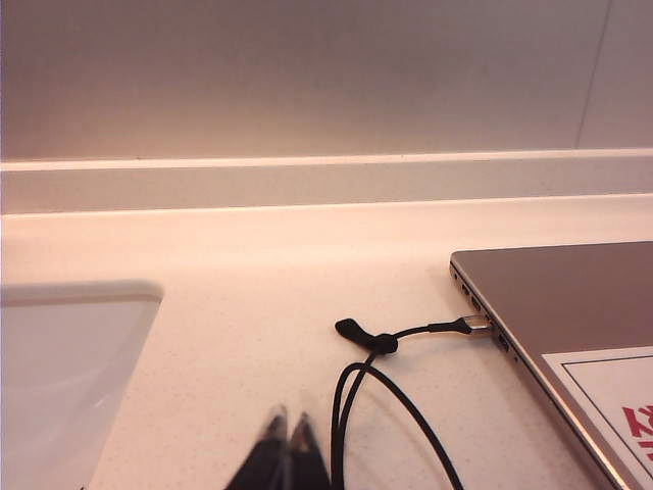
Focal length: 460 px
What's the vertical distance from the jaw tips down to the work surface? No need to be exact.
5 inches

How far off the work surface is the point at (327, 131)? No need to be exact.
3 inches

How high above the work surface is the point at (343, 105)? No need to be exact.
4 inches

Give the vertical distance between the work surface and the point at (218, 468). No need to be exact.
0 inches

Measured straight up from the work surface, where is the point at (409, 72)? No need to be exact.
6 inches

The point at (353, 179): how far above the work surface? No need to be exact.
1 inch

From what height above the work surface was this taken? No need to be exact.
8 inches

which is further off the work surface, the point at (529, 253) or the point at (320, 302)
The point at (529, 253)

